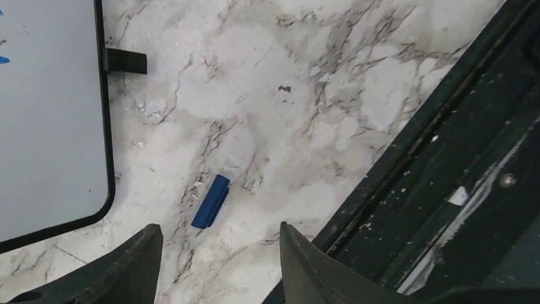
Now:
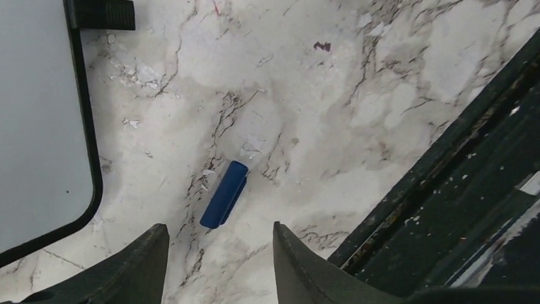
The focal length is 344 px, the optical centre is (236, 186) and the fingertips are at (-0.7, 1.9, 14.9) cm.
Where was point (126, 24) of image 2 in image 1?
[141, 69]
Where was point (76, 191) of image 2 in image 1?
[96, 191]
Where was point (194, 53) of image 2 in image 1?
[189, 92]
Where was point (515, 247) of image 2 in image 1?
[451, 249]
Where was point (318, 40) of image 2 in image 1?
[281, 84]
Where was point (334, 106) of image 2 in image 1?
[296, 133]
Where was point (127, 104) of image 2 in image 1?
[136, 129]
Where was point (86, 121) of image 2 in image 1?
[106, 136]
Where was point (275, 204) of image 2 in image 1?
[252, 211]
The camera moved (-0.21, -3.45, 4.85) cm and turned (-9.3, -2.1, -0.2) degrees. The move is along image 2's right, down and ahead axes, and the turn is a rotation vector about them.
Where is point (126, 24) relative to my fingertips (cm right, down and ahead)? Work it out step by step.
In image 1: (141, 69)
Lens distortion: small
With the camera's turn undone = (141, 69) rotated by (9.3, 2.1, 0.2) degrees = (149, 4)
Disparity in x = 149 − 126 = 23 px
Pixels from centre = 149 − 236 = -87 px
Depth = (focal length × move right − pixels from centre × move ahead) ÷ disparity = (344 × (-0.21) − (-87) × 4.85) ÷ 23 = (-72.24 − (-421.95)) ÷ 23 = 349.71 ÷ 23 = 15.2 cm
Right of the camera = (x − centre x) × depth ÷ focal length = (126 − 236) × 15.2 ÷ 344 = -4.9 cm
Down from the camera = (y − centre y) × depth ÷ focal length = (24 − 186) × 15.2 ÷ 344 = -7.2 cm
Offset = (right, down, depth) − fingertips = (-4.9, -7.2, 15.2) − (-0.7, 1.9, 14.9) = (-4.2, -9.1, 0.3) cm
If I closed now, would that point be between the fingertips? no
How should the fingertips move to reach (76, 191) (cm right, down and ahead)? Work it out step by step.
In image 1: (96, 191)
Lens distortion: small
With the camera's turn undone = (96, 191) rotated by (9.3, 2.1, 0.2) degrees = (109, 135)
Disparity in y = 135 − 191 = -56 px
Pixels from centre = 135 − 186 = -51 px
Depth = (focal length × move down − pixels from centre × move ahead) ÷ disparity = (344 × (-3.45) − (-51) × 4.85) ÷ (-56) = (-1186.8 − (-247.35)) ÷ (-56) = -939.45 ÷ (-56) = 16.8 cm
Right of the camera = (x − centre x) × depth ÷ focal length = (76 − 236) × 16.8 ÷ 344 = -7.8 cm
Down from the camera = (y − centre y) × depth ÷ focal length = (191 − 186) × 16.8 ÷ 344 = 0.2 cm
Offset = (right, down, depth) − fingertips = (-7.8, 0.2, 16.8) − (-0.7, 1.9, 14.9) = (-7.1, -1.7, 1.9) cm
If I closed now, would that point be between the fingertips? no
